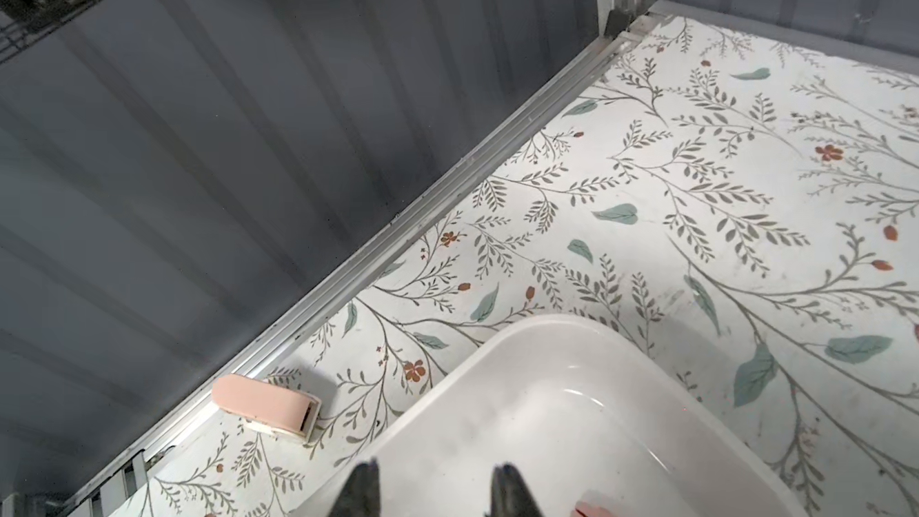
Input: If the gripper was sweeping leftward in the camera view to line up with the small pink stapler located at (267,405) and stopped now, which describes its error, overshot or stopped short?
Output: Stopped short.
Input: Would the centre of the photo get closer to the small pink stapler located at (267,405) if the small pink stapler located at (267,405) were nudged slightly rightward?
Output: Yes.
